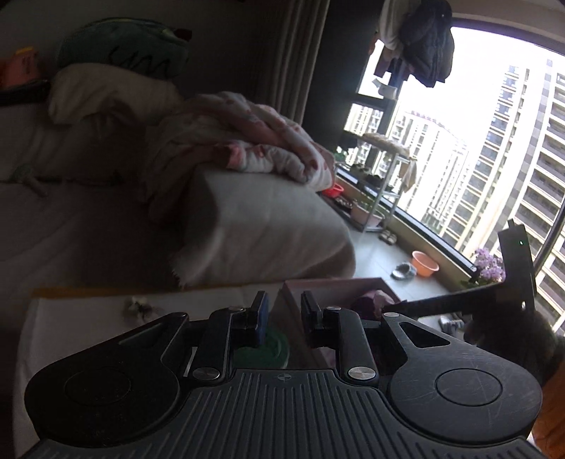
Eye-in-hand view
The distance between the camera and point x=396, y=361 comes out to 7 centimeters.
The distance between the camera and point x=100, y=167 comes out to 70 centimeters.
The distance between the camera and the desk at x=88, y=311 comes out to 27 centimeters.
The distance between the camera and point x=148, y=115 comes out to 68 centimeters.
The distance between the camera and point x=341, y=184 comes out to 286 centimeters.
